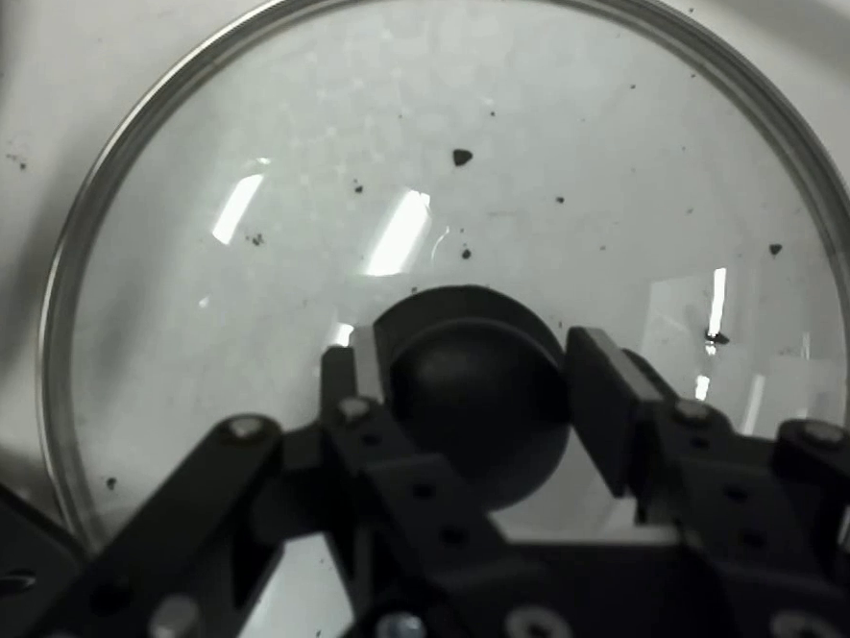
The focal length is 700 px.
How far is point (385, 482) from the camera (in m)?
0.099
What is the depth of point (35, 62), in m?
0.225
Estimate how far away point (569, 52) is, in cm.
21.5
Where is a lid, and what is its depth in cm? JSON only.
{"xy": [465, 120], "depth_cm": 21.8}
